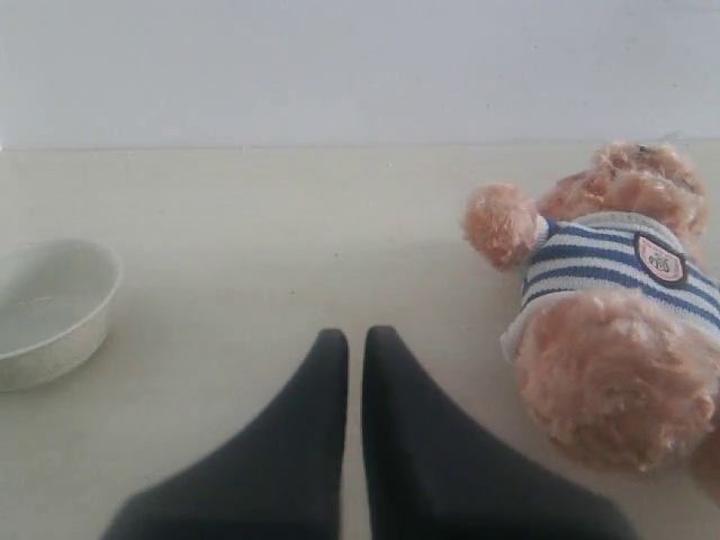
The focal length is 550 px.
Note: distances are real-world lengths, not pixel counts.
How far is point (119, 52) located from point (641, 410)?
643mm

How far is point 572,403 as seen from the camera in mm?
197

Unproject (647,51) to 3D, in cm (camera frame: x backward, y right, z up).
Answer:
(-63.1, 32.6, 21.9)

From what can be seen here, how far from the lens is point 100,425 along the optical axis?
1.097ft

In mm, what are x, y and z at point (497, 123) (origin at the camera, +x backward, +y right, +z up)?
(-684, 172, 150)

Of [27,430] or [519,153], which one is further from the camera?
[519,153]

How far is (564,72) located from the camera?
2.125 feet

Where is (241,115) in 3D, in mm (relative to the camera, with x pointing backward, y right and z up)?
(-681, -143, 159)

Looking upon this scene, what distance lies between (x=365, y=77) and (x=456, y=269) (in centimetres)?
29.7

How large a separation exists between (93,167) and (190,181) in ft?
0.430

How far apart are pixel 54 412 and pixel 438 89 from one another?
0.512 m

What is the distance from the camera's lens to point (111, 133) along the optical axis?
27.46 inches

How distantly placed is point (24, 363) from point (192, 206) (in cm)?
26.5

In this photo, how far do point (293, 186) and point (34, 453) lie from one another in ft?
1.175

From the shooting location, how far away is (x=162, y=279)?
46.2cm

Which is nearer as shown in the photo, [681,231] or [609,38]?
[681,231]

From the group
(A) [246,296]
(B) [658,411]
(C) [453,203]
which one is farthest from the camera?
(C) [453,203]

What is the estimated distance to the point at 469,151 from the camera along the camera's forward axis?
67.3cm

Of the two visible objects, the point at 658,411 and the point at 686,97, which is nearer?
the point at 658,411

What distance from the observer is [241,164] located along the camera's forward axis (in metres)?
0.654

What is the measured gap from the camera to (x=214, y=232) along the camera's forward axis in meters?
0.523

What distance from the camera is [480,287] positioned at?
1.446ft

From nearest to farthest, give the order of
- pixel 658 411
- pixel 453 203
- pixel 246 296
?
pixel 658 411, pixel 246 296, pixel 453 203
